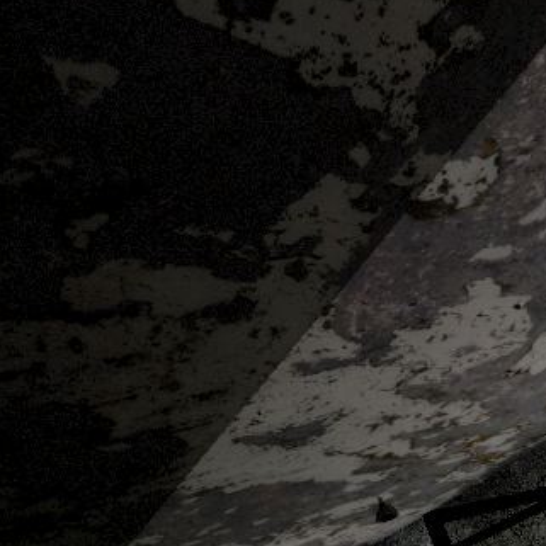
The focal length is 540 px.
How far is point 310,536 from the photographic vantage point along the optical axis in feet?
43.2

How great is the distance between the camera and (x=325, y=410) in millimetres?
6961

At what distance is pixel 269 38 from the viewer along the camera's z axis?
2776mm

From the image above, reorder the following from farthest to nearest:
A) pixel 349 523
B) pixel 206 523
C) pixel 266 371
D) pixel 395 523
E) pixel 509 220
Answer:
pixel 395 523 > pixel 349 523 > pixel 206 523 > pixel 266 371 > pixel 509 220

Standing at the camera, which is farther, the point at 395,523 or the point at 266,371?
the point at 395,523

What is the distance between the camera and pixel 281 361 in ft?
18.3

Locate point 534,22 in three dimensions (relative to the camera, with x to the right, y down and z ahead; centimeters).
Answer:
(153, -145, 307)

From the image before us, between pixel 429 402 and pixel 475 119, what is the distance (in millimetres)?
5210

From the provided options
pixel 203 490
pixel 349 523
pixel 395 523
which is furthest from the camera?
pixel 395 523

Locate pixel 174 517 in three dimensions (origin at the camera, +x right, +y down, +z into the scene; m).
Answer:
(-1.55, 3.96, 8.87)

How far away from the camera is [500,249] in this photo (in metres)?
4.94

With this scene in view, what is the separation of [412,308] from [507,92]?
2.50 m

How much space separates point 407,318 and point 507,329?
1728 millimetres

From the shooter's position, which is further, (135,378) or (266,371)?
(266,371)

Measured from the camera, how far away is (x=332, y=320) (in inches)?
204

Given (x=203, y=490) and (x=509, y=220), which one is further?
(x=203, y=490)

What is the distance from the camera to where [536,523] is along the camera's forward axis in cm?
1228

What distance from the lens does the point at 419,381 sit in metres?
7.03

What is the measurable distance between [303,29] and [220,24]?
0.43 meters

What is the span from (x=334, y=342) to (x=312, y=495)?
5.76m

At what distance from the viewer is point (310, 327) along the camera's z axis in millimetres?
5177

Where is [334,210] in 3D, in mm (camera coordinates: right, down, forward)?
(460, -450, 3930)

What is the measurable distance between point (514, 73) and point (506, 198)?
1.25 m
